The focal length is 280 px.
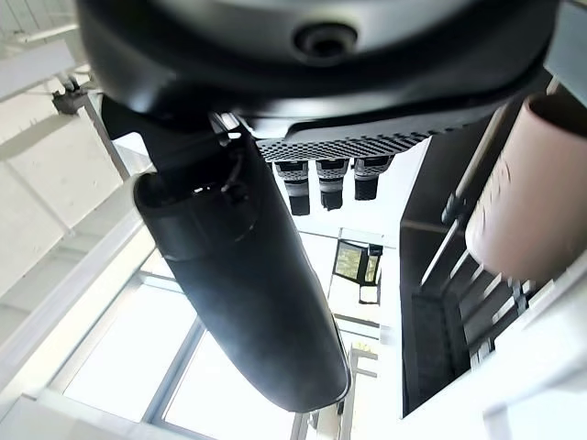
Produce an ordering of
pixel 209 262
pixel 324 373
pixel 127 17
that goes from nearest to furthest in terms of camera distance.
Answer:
pixel 127 17
pixel 209 262
pixel 324 373

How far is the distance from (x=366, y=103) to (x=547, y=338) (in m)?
0.14

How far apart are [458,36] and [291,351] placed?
3.10 inches

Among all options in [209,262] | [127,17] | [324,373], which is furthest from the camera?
[324,373]

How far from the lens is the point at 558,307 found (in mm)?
119

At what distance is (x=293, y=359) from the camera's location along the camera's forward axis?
80 millimetres

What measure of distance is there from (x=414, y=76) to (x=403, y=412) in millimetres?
411

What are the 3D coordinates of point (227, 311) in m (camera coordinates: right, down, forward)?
(-0.017, 0.021, 0.071)

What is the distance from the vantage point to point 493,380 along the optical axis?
0.16 m

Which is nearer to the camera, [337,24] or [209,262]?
[337,24]

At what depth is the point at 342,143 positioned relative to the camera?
0.246 feet

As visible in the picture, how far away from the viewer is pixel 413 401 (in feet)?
1.17

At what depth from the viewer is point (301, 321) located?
75 millimetres

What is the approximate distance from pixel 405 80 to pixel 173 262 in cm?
6.1

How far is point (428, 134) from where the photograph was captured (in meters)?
0.07

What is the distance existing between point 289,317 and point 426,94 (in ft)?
0.19

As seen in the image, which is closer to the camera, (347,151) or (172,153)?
(172,153)

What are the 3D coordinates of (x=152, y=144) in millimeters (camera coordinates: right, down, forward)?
(-29, -18, 58)

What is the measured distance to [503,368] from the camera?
155 millimetres

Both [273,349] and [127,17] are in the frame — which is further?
[273,349]

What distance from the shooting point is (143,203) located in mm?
61

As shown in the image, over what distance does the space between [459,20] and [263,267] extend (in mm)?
59

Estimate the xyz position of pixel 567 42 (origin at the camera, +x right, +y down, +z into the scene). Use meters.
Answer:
(0.143, -0.098, 0.140)
